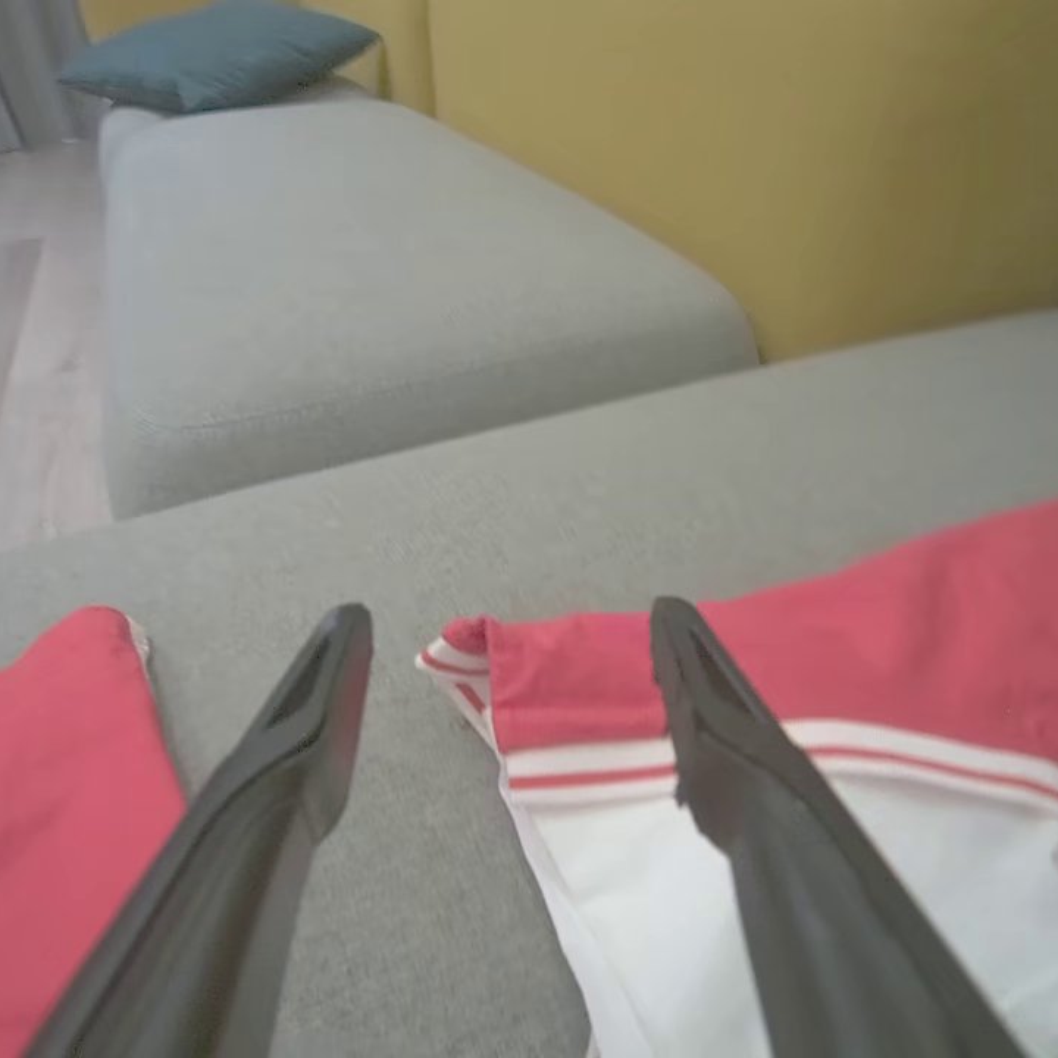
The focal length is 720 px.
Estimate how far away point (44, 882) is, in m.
0.20
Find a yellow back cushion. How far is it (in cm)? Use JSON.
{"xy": [819, 146], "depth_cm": 57.9}
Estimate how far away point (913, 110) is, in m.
0.52
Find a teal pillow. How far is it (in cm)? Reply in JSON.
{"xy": [215, 53], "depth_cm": 129.2}
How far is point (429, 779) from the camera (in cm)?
23.2
